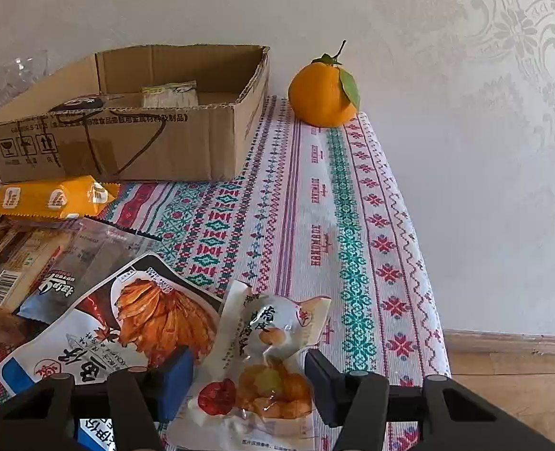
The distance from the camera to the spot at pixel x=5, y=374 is 11.2 centimeters.
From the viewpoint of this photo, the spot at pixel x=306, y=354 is 12.3 centimeters away.
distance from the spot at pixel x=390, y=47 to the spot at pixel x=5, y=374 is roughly 52.3 centimeters
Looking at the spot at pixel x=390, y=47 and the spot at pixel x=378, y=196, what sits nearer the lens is the spot at pixel x=378, y=196.
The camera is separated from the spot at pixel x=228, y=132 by 24.2 centimeters.
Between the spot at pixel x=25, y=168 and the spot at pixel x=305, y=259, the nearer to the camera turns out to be the spot at pixel x=305, y=259.
